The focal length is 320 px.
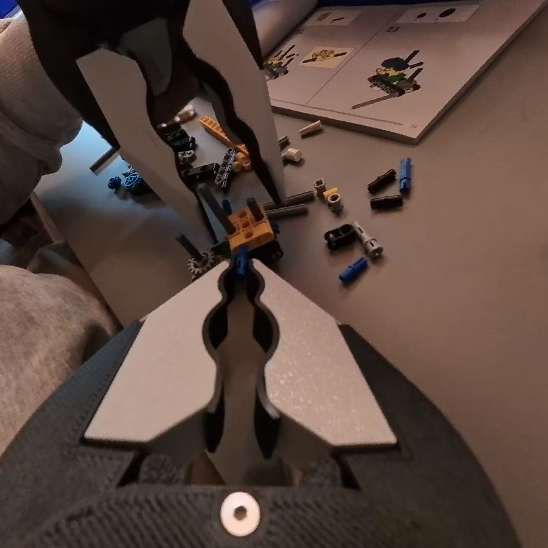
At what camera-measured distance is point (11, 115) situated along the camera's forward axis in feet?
0.76

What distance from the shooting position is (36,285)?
0.587 ft

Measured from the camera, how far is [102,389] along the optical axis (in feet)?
0.23

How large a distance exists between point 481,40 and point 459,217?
0.14 metres

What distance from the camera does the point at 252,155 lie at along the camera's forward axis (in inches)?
6.94

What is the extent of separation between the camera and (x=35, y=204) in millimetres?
376

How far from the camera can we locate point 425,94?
21.8cm

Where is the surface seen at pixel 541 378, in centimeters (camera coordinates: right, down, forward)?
(9.3, 3.8, 12.4)

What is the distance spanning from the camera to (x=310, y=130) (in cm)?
24.1

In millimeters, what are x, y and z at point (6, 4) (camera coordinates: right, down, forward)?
(-1244, -1236, 1437)

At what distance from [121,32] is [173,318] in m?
0.15

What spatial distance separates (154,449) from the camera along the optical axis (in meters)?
0.06

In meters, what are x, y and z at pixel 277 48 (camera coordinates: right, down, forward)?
(-0.001, -0.214, 0.323)

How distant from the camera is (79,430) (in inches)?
2.38

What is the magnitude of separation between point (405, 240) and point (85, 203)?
0.29 m

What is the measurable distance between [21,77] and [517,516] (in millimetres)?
348

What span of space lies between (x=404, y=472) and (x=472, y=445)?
0.08 m
